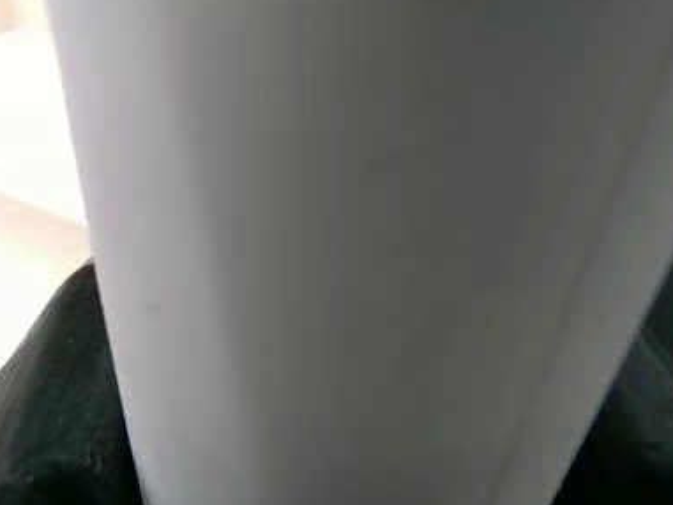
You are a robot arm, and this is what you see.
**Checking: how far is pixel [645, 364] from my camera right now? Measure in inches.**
It's roughly 2.7 in from the lens.

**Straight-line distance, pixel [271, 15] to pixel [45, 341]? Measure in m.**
Somewhere around 0.039 m.

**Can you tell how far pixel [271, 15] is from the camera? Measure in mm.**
The depth is 43 mm.

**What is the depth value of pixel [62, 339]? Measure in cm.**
Around 6.4 cm.

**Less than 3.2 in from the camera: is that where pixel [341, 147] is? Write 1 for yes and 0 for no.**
1

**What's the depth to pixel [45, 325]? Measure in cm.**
About 6.6 cm from the camera.

